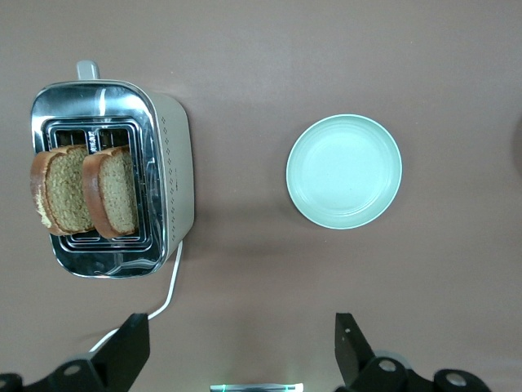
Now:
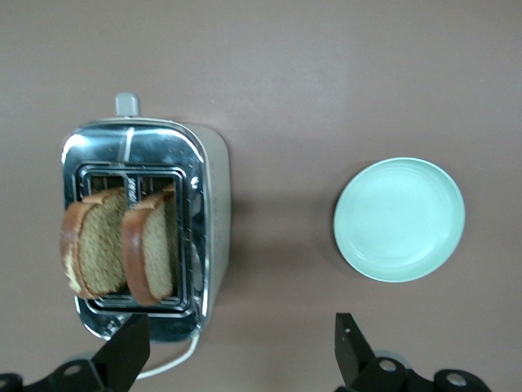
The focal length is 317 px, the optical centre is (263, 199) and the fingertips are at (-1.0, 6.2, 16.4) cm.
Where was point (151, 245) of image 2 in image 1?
[110, 185]
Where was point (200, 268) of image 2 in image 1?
[157, 208]
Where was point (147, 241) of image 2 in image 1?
[105, 180]
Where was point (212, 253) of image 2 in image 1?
[167, 195]
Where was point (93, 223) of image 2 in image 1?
[59, 168]
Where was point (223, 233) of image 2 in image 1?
[182, 186]
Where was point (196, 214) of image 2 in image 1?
[148, 160]
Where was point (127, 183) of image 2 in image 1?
[88, 136]
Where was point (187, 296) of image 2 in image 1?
[147, 234]
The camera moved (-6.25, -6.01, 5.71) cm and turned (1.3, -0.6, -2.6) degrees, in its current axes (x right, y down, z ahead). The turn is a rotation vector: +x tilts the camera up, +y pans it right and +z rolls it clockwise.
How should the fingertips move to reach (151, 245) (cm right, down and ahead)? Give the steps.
Same point in image 1: (110, 185)
Lens distortion: small
Corrected for the turn = (110, 185) rotated by (-1.3, 0.6, 2.6) degrees = (115, 185)
Shift in y = 185 − 245 = -60 px
Pixels from centre = 185 − 199 = -14 px
Depth = (focal length × move down − pixels from centre × move ahead) ÷ shift = (317 × (-6.01) − (-14) × 5.71) ÷ (-60) = (-1905.17 − (-79.94)) ÷ (-60) = -1825.23 ÷ (-60) = 30.4 cm
Right of the camera = (x − centre x) × depth ÷ focal length = (151 − 263) × 30.4 ÷ 317 = -10.7 cm
Down from the camera = (y − centre y) × depth ÷ focal length = (245 − 199) × 30.4 ÷ 317 = 4.4 cm
Offset = (right, down, depth) − fingertips = (-10.7, 4.4, 30.4) − (-1.0, 6.2, 16.4) = (-9.7, -1.8, 14.0) cm
Would the fingertips close on that exact spot? no
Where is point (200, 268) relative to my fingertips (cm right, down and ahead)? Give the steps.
Same point in image 1: (157, 208)
Lens distortion: small
Corrected for the turn = (157, 208) rotated by (-1.3, 0.6, 2.6) degrees = (160, 210)
Shift in y = 210 − 268 = -58 px
Pixels from centre = 210 − 199 = 11 px
Depth = (focal length × move down − pixels from centre × move ahead) ÷ shift = (317 × (-6.01) − 11 × 5.71) ÷ (-58) = (-1905.17 − 62.81) ÷ (-58) = -1967.98 ÷ (-58) = 33.9 cm
Right of the camera = (x − centre x) × depth ÷ focal length = (200 − 263) × 33.9 ÷ 317 = -6.7 cm
Down from the camera = (y − centre y) × depth ÷ focal length = (268 − 199) × 33.9 ÷ 317 = 7.4 cm
Offset = (right, down, depth) − fingertips = (-6.7, 7.4, 33.9) − (-1.0, 6.2, 16.4) = (-5.7, 1.2, 17.5) cm
Would the fingertips close on that exact spot? no
